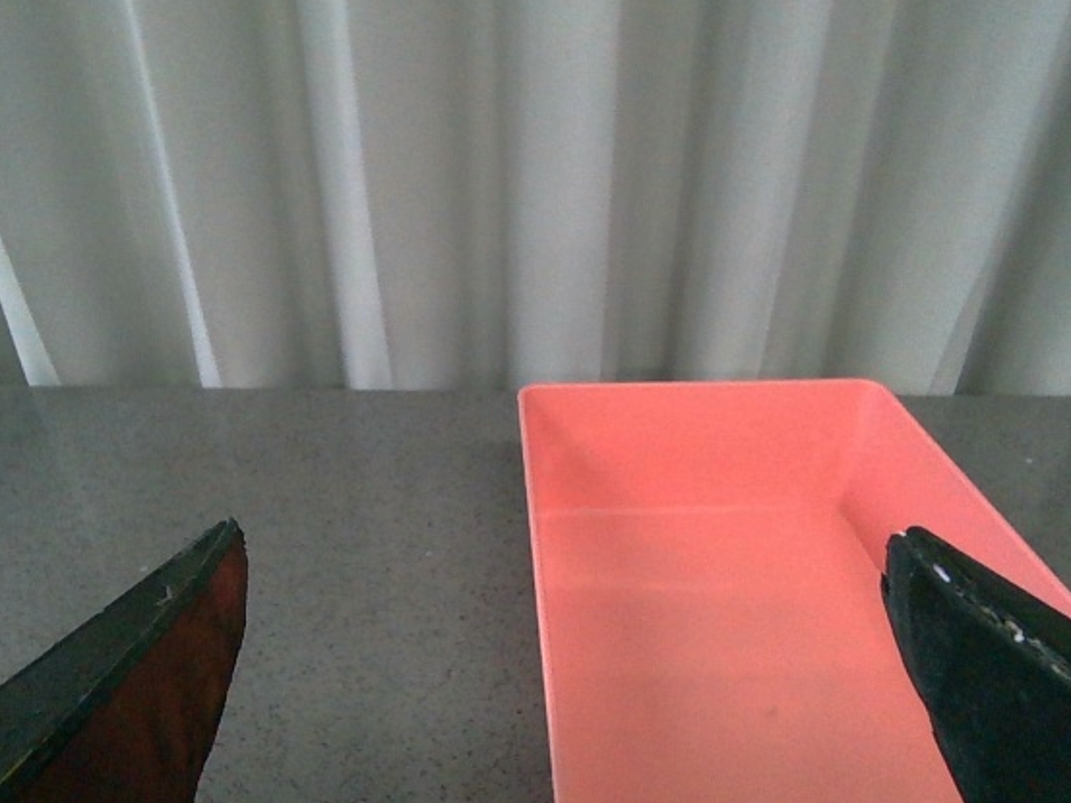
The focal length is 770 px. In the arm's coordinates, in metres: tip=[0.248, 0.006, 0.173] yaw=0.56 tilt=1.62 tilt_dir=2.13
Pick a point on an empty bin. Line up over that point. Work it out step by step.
Empty bin: pixel (742, 620)
Spot straight below the gripper: below the picture
Gap right in the picture ~ 0.136 m
Gap up in the picture ~ 0.271 m
Picture right, in the arm's axes = (cos(yaw), sin(yaw)) = (cos(0.56), sin(0.56)) = (0.847, 0.531)
Picture up, in the arm's axes = (-sin(yaw), cos(yaw)) = (-0.531, 0.847)
Move = gap right * picture right + gap up * picture up = 0.136 * (0.847, 0.531) + 0.271 * (-0.531, 0.847) = (-0.029, 0.302) m
Target = tip + move = (0.248, 0.006) + (-0.029, 0.302) = (0.219, 0.308) m
Length of the move = sqrt((-0.029)**2 + 0.302**2) = 0.303 m
Lined up before the move (within 0.02 m)? 0.303 >= 0.02, so no
